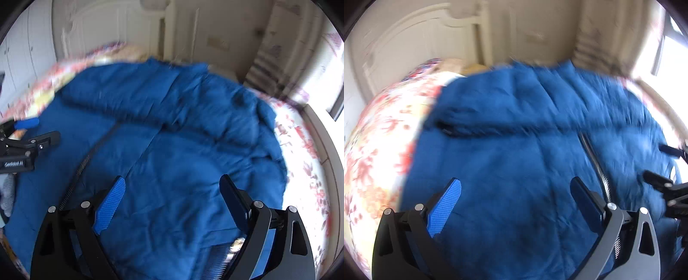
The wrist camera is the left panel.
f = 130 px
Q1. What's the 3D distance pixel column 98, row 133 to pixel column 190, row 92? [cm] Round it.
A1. 14 centimetres

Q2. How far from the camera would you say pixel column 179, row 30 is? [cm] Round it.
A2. 76 centimetres

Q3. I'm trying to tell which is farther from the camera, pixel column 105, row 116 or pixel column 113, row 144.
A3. Pixel column 105, row 116

